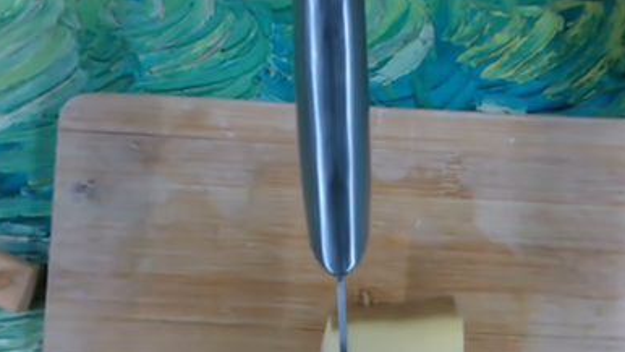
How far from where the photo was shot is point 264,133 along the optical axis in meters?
0.32

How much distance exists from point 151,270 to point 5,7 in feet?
0.45

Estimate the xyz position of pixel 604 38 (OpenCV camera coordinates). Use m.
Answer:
(0.131, -0.062, 0.324)

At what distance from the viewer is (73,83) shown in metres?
0.34

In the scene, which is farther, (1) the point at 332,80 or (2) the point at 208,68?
(2) the point at 208,68

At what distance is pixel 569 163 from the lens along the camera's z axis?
310 millimetres

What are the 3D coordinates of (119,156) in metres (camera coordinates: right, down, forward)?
(-0.083, -0.008, 0.322)

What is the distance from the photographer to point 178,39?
33.7 cm

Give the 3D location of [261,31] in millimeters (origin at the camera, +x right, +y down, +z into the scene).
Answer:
(-23, -65, 334)

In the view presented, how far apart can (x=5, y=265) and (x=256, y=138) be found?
0.12m

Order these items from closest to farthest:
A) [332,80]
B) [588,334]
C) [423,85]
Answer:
[332,80]
[588,334]
[423,85]

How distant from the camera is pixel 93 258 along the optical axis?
1.048ft

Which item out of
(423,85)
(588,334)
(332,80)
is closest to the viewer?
(332,80)

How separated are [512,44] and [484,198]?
0.236 feet

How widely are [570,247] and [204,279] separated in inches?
6.22

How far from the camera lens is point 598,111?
0.32m

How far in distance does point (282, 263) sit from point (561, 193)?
124 millimetres

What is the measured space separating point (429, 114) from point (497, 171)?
38 mm

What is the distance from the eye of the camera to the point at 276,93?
0.33 m

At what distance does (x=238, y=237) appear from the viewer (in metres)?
0.32

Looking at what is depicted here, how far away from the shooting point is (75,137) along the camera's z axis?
1.061 feet

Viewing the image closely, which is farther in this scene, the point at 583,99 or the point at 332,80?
the point at 583,99
